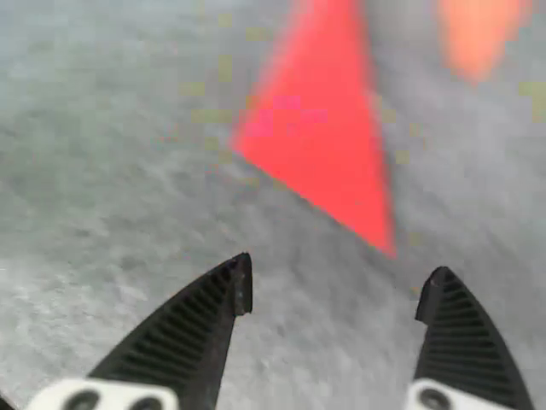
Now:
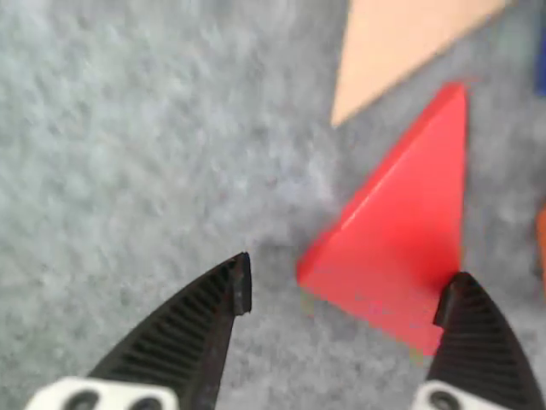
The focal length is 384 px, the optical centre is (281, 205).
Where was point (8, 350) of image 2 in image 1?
out of view
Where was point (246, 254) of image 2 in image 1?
on the gripper
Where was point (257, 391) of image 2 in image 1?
[178, 189]
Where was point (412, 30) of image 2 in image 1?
out of view
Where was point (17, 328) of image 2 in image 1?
out of view
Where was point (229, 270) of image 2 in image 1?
on the gripper
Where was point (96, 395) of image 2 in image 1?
on the gripper
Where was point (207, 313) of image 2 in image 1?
on the gripper
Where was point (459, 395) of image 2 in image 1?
on the gripper
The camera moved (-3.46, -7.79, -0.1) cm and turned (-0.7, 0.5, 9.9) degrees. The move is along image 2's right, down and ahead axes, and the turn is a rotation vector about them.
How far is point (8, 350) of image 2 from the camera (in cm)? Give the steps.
Match in image 1: out of view, so can't triangulate
Depth by eye ≈ 15.2 cm
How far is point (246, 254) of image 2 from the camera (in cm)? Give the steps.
Match in image 1: it moves with the camera, so can't triangulate
Depth by eye ≈ 12.1 cm
